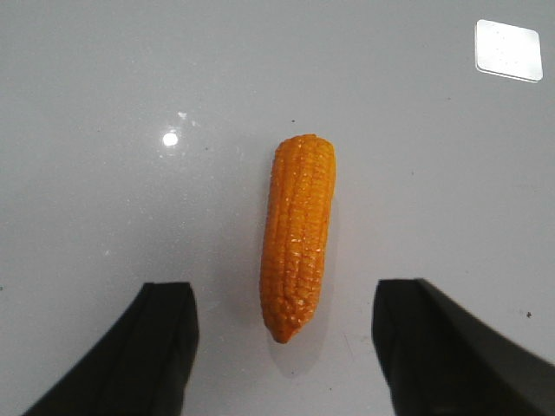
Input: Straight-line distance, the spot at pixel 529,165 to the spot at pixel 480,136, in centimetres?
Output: 4
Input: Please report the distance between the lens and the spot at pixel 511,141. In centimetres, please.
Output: 35
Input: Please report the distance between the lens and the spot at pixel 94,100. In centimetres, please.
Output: 33
